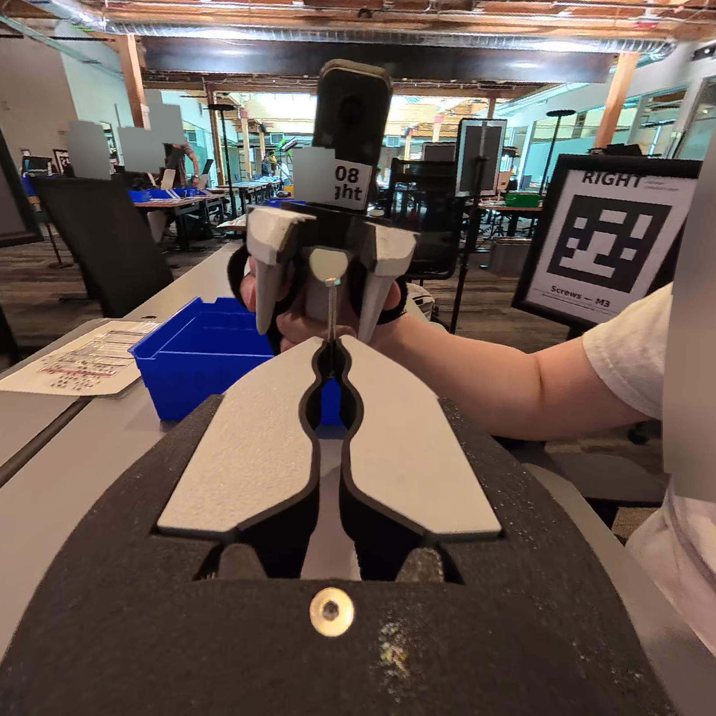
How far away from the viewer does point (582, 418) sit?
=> 364 mm.
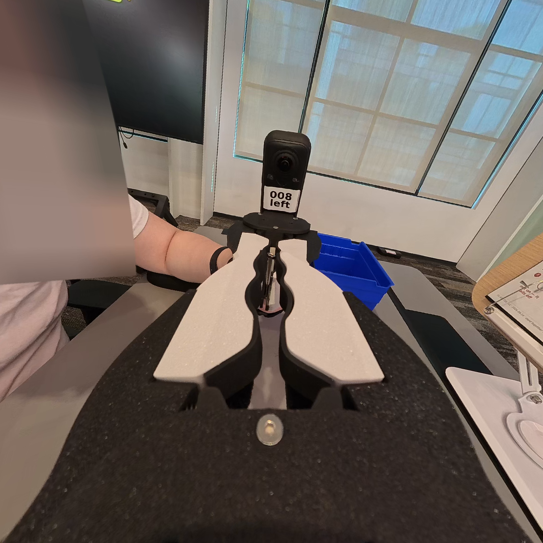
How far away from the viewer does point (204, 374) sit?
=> 63 mm.
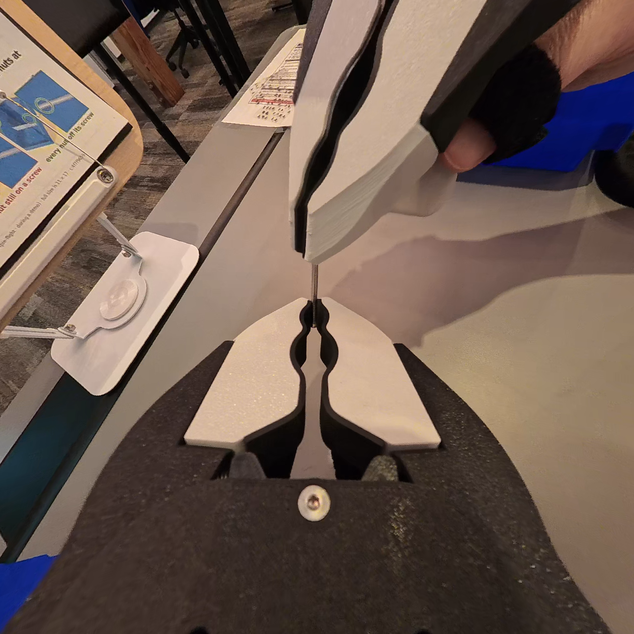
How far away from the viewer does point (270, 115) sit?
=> 459 mm.
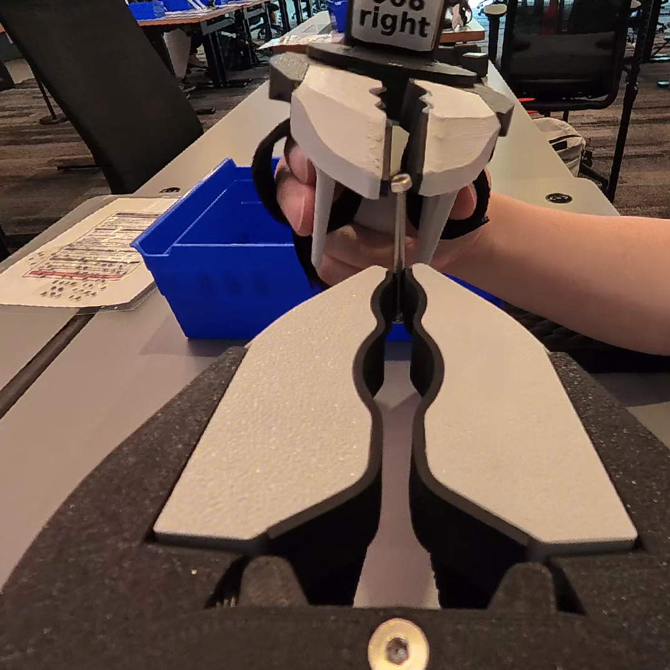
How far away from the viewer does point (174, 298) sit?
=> 448 mm.
